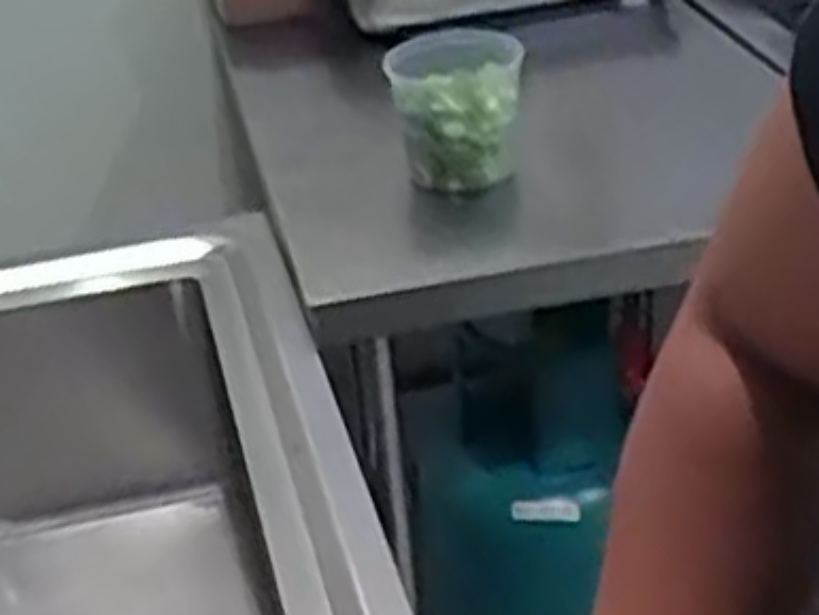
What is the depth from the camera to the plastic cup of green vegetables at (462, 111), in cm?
111.9
